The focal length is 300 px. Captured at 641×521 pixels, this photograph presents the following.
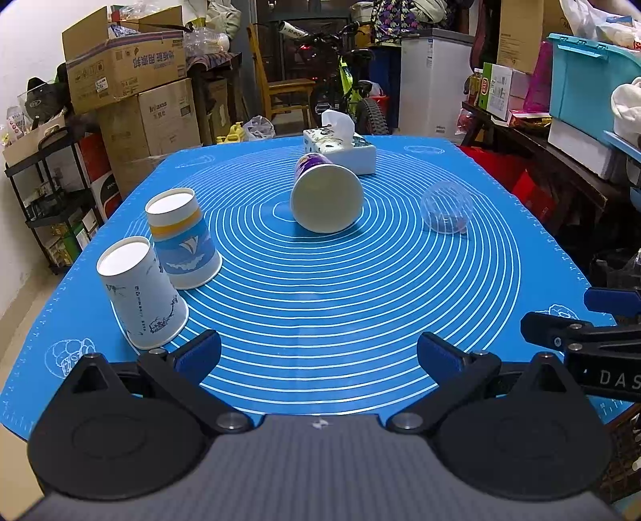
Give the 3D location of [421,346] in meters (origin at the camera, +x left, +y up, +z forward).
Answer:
(-0.047, -0.040, 0.131)

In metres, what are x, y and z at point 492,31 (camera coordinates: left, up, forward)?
(-0.724, 0.970, 0.822)

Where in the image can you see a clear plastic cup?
[447,206]

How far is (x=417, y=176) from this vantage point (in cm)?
46.7

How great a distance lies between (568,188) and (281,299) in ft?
2.582

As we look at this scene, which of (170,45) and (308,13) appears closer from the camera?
(170,45)

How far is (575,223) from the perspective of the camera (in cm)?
63.2

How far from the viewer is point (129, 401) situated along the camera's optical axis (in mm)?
56

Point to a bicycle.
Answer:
(345,92)

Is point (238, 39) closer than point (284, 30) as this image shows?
No

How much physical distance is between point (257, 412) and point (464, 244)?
0.280 m

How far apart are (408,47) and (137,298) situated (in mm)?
1956

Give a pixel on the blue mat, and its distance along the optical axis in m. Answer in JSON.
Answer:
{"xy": [321, 305], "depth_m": 0.258}

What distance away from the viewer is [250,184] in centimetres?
45.6

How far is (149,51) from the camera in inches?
29.36

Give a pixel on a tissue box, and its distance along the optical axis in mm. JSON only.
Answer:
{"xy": [341, 146], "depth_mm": 431}

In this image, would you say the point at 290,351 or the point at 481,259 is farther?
the point at 481,259

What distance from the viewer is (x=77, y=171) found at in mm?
830

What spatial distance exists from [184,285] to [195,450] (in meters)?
0.253

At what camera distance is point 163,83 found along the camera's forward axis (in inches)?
35.11

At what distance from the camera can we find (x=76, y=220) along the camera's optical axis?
0.857 meters
